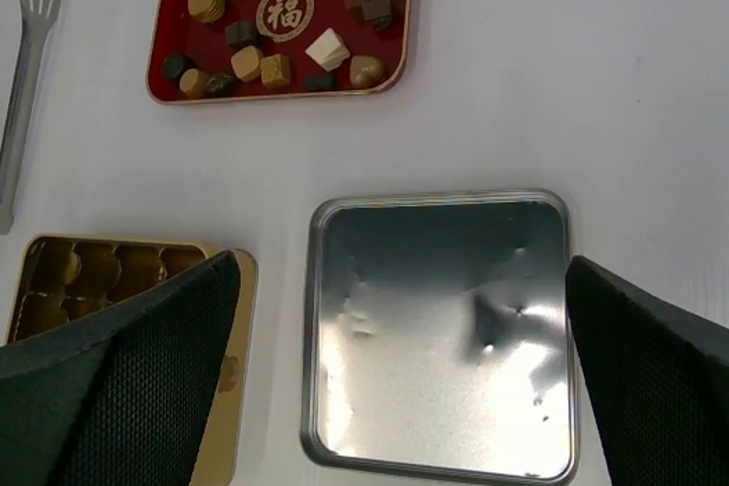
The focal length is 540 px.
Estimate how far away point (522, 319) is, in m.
0.35
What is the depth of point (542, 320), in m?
0.35
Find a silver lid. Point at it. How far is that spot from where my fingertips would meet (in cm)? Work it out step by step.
Where the fingertips would meet: at (399, 267), depth ≈ 14.9 cm
Silver lid: at (443, 334), depth ≈ 36.6 cm
Forward = object depth - fingertip depth = 36.6 - 14.9 = 21.7 cm
Right of the fingertips ≈ 2.5 cm
Down from the fingertips ≈ 7.2 cm
Distance = √(forward² + right² + down²) = √(21.7² + 2.5² + 7.2²) = 23.0 cm
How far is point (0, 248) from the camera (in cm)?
51.3
